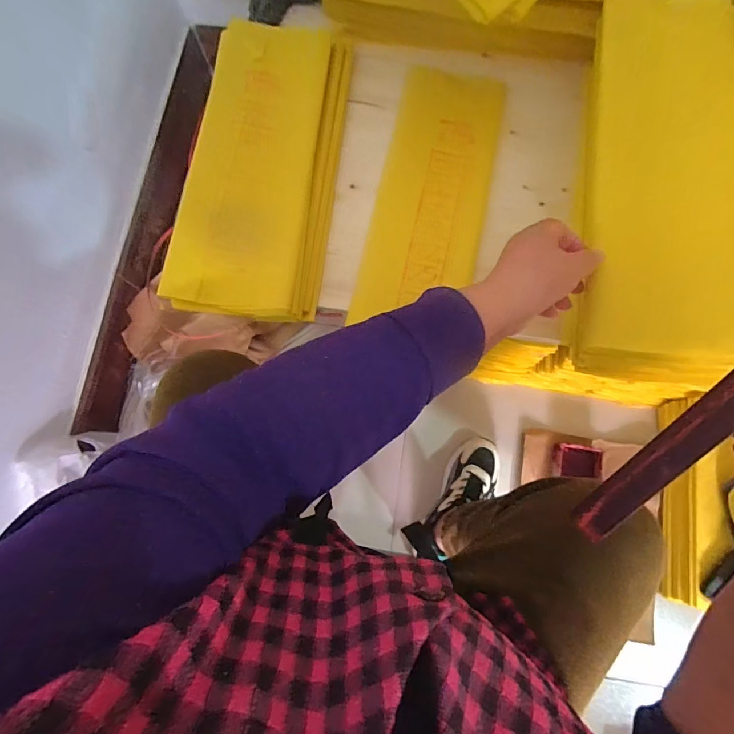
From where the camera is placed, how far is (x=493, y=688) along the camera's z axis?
7.27 inches

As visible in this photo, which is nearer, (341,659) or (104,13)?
(341,659)

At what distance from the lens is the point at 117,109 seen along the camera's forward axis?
0.804 meters

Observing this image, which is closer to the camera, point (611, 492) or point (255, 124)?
point (611, 492)

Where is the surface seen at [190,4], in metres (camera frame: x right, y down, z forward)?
(-0.400, -0.824, 0.958)

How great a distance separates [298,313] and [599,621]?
41.1 cm

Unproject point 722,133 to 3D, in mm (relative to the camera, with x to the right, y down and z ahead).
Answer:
(336, -219, 381)

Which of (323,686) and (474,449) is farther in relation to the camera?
(474,449)

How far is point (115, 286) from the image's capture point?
2.706 ft

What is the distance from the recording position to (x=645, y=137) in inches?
15.44

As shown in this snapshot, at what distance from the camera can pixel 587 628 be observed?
356 millimetres

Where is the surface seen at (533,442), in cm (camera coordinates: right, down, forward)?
(33.7, 15.2, 80.4)

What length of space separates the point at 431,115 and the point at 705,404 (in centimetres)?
45.0

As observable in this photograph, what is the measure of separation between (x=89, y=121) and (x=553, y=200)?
0.802 metres

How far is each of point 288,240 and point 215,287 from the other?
93 mm

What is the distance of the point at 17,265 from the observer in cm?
63.3

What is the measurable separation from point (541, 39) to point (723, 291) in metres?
0.397

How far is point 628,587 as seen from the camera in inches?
14.02

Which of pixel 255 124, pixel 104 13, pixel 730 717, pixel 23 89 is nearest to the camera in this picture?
pixel 730 717

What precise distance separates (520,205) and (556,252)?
201mm

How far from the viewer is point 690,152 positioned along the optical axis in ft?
1.262

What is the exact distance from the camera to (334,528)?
41.7 cm

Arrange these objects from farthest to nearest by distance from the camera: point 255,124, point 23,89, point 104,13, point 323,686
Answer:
point 104,13 → point 23,89 → point 255,124 → point 323,686
